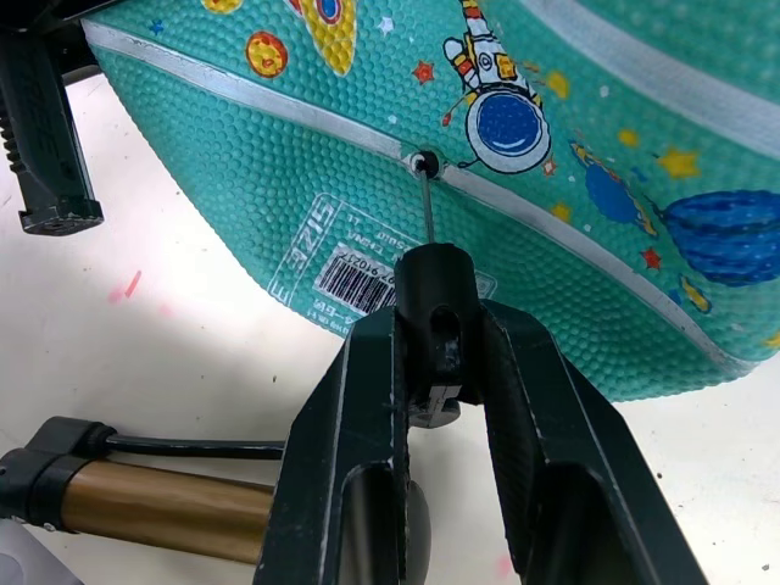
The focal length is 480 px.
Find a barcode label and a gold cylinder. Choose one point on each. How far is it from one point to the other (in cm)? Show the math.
Barcode label: at (354, 279), depth ≈ 13.5 cm
Gold cylinder: at (199, 514), depth ≈ 18.8 cm
Offset across the image ≈ 11.4 cm
Depth offset = 18.8 - 13.5 = 5.3 cm
Straight-line distance = √(offset across the image² + depth offset²) = √(11.4² + 5.3²) = 12.6 cm
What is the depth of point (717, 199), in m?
0.07
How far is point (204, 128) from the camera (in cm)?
12.1
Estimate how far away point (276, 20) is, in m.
0.11
